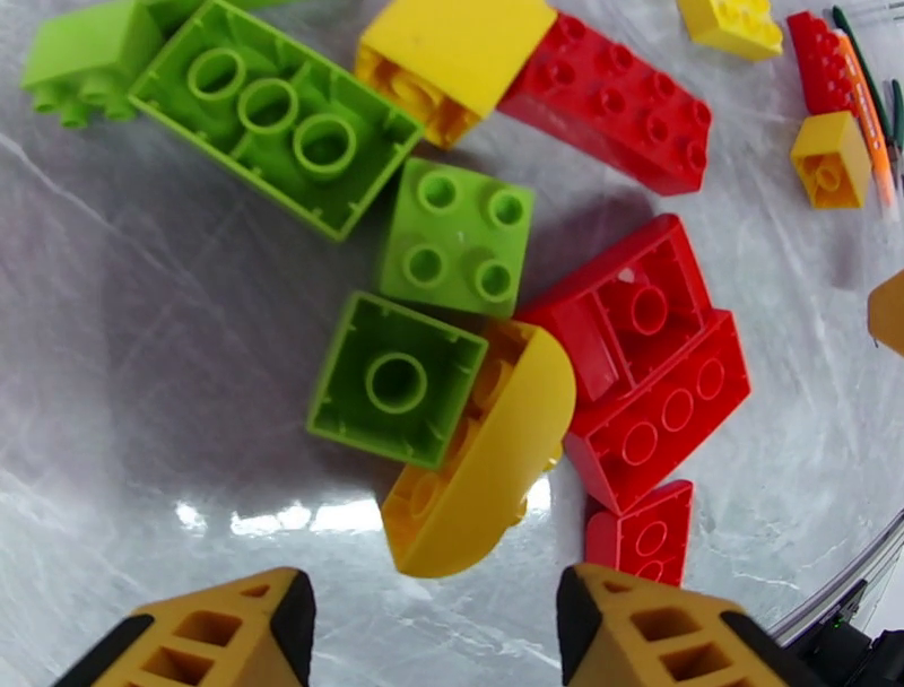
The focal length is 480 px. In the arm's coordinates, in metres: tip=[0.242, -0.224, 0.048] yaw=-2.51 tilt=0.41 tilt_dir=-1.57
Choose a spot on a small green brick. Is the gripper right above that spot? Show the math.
Small green brick: pixel (457, 242)
Where the gripper would land: (436, 558)
Gap right in the image ≈ 0.007 m
Gap up in the image ≈ 0.069 m
Image right, in the arm's axes = (cos(yaw), sin(yaw)) = (cos(-2.51), sin(-2.51)) = (-0.807, -0.590)
Image up, in the arm's axes = (-sin(yaw), cos(yaw)) = (0.590, -0.807)
Move = gap right × image right + gap up × image up = 0.007 × (-0.807, -0.590) + 0.069 × (0.590, -0.807) = (0.035, -0.060) m
New position = tip + move = (0.242, -0.224) + (0.035, -0.060) = (0.277, -0.284) m
Distance to move = √(0.035² + (-0.060)²) = 0.069 m
Lined up (within 0.02 m)? 0.069 ≥ 0.02, so no
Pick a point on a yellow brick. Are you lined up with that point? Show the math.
Yellow brick: pixel (739, 27)
Where the gripper would land: (436, 558)
Gap right in the image ≈ 0.122 m
Gap up in the image ≈ 0.167 m
Image right, in the arm's axes = (cos(yaw), sin(yaw)) = (cos(-2.51), sin(-2.51)) = (-0.807, -0.590)
Image up, in the arm's axes = (-sin(yaw), cos(yaw)) = (0.590, -0.807)
Move = gap right × image right + gap up × image up = 0.122 × (-0.807, -0.590) + 0.167 × (0.590, -0.807) = (0.000, -0.207) m
New position = tip + move = (0.242, -0.224) + (0.000, -0.207) = (0.242, -0.431) m
Distance to move = √(0.000² + (-0.207)²) = 0.207 m
Lined up (within 0.02 m)? 0.207 ≥ 0.02, so no
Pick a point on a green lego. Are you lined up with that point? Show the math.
Green lego: pixel (86, 81)
Where the gripper would land: (436, 558)
Gap right in the image ≈ -0.080 m
Gap up in the image ≈ 0.111 m
Image right, in the arm's axes = (cos(yaw), sin(yaw)) = (cos(-2.51), sin(-2.51)) = (-0.807, -0.590)
Image up, in the arm's axes = (-sin(yaw), cos(yaw)) = (0.590, -0.807)
Move = gap right × image right + gap up × image up = -0.080 × (-0.807, -0.590) + 0.111 × (0.590, -0.807) = (0.130, -0.042) m
New position = tip + move = (0.242, -0.224) + (0.130, -0.042) = (0.372, -0.266) m
Distance to move = √(0.130² + (-0.042)²) = 0.137 m
Lined up (within 0.02 m)? 0.137 ≥ 0.02, so no
